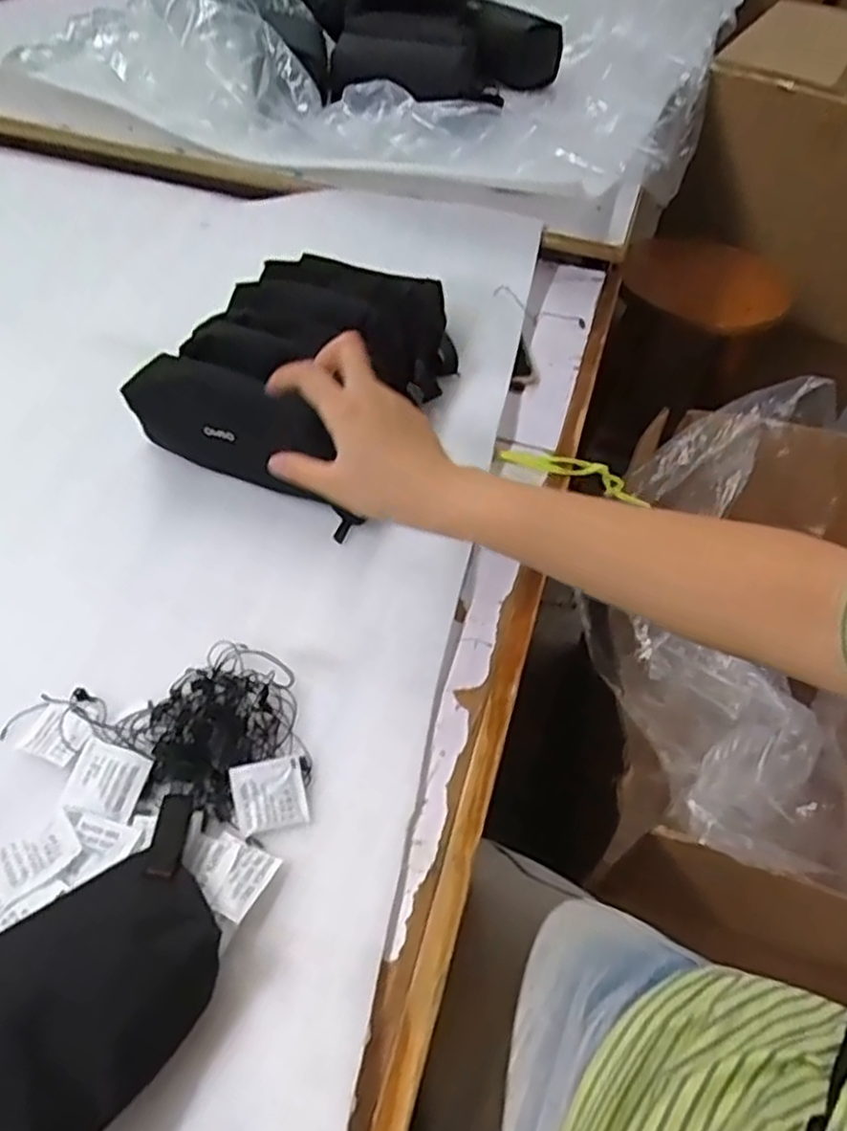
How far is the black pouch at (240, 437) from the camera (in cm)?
57.8
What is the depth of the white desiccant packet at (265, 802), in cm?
43.1
